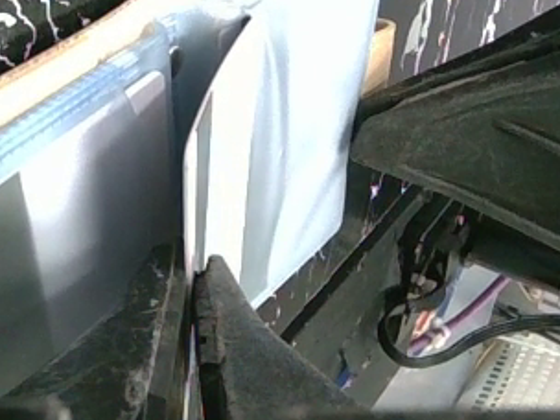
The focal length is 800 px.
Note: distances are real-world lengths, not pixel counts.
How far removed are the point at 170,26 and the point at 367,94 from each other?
101mm

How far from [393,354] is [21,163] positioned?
31.6cm

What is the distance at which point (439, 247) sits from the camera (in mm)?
401

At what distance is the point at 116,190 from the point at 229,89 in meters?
0.030

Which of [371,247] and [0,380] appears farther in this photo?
[371,247]

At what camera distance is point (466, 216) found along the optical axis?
0.428 meters

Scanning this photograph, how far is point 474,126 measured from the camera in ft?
0.675

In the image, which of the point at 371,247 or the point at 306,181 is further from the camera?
the point at 371,247

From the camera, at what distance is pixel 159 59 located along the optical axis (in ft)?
0.466

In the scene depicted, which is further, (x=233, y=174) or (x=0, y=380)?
(x=233, y=174)

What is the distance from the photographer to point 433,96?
0.207 metres

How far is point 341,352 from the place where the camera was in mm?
351

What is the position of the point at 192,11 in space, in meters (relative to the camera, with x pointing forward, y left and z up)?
(0.148, 0.017, 0.037)

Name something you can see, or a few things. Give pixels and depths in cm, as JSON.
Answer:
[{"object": "whitish credit card", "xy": [229, 159], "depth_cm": 16.3}, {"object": "grey card", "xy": [41, 242], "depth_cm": 12.8}]

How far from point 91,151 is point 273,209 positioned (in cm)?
6.9

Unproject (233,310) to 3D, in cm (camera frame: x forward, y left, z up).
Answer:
(11.4, 0.7, -1.4)

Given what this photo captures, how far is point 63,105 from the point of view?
12.2 centimetres

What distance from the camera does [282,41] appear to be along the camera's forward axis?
0.555 ft
